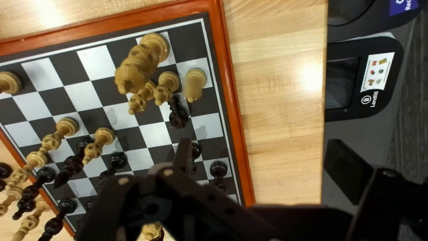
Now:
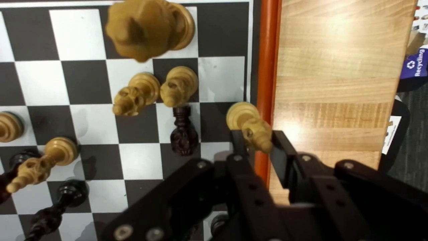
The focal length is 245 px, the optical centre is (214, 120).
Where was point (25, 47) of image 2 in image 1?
[68, 76]
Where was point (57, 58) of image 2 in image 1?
[88, 79]
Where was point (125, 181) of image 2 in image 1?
[148, 148]
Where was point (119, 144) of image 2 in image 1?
[139, 126]
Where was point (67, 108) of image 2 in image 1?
[101, 109]
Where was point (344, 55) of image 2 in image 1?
[280, 40]
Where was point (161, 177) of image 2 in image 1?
[170, 143]
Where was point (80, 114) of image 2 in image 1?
[110, 111]
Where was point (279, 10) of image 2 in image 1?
[224, 20]
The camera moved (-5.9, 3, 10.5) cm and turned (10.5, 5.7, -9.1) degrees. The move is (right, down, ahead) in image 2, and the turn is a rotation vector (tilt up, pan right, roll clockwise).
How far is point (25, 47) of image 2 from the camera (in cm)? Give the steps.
In image 1: (68, 76)
Lens distortion: small
With the camera's turn undone = (68, 76) rotated by (-10.5, -5.7, 9.1) degrees = (43, 95)
Shift in y = 95 - 47 = 48 px
Pixels from centre = 95 - 120 = -25 px
Depth = (focal length * move down - pixels from centre * move ahead) / shift = (245 * 3 - (-25) * 10.5) / 48 = (735 - (-262.5)) / 48 = 997.5 / 48 = 20.8 cm
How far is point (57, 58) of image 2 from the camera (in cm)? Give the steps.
In image 1: (88, 79)
Lens distortion: small
With the camera's turn undone = (88, 79) rotated by (-10.5, -5.7, 9.1) degrees = (64, 101)
Shift in y = 101 - 58 = 43 px
Pixels from centre = 101 - 120 = -19 px
Depth = (focal length * move down - pixels from centre * move ahead) / shift = (245 * 3 - (-19) * 10.5) / 43 = (735 - (-199.5)) / 43 = 934.5 / 43 = 21.7 cm
